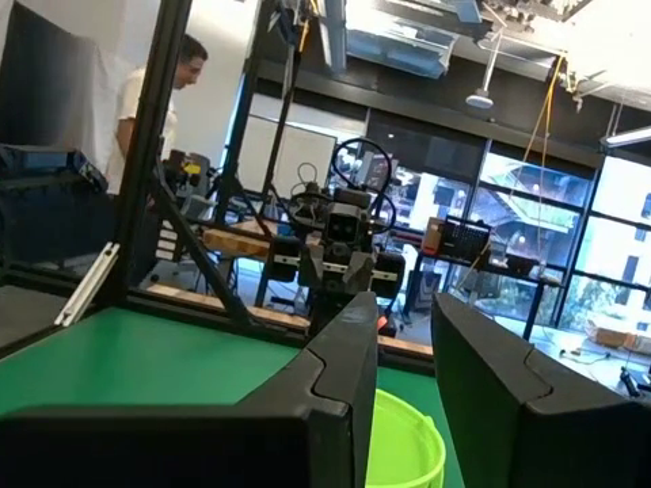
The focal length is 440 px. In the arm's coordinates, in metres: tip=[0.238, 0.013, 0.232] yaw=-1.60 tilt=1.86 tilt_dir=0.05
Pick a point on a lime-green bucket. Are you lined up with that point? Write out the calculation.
Lime-green bucket: at (406, 452)
Spot straight below the gripper: below the image
Offset right in the image ≈ 0.059 m
Offset up in the image ≈ 0.236 m
Image right, in the arm's axes = (cos(yaw), sin(yaw)) = (cos(-1.60), sin(-1.60)) = (-0.029, -1.000)
Image up, in the arm's axes = (-sin(yaw), cos(yaw)) = (1.000, -0.029)
Move = offset right * image right + offset up * image up = 0.059 * (-0.029, -1.000) + 0.236 * (1.000, -0.029) = (0.234, -0.066) m
Goal = tip + move = (0.238, 0.013) + (0.234, -0.066) = (0.472, -0.053) m
Length of the move = sqrt(0.234^2 + (-0.066)^2) = 0.243 m
Lined up (within 0.02 m)? 0.243 >= 0.02, so no
